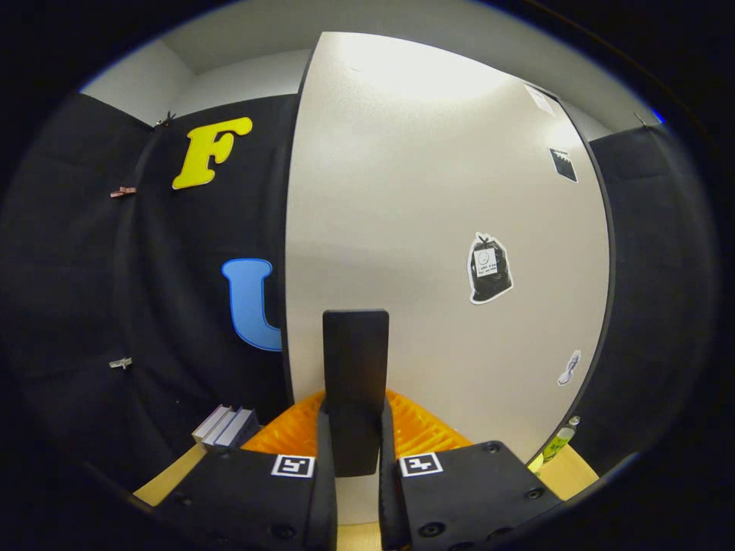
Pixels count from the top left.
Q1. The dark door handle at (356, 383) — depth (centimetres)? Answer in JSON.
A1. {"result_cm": 10.8}

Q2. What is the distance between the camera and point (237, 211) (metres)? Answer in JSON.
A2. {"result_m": 0.628}

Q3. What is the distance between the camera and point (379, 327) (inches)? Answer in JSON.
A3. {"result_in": 4.4}

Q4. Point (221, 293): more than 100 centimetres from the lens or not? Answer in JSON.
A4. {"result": false}

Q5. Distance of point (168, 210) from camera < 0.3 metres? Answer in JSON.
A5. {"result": false}

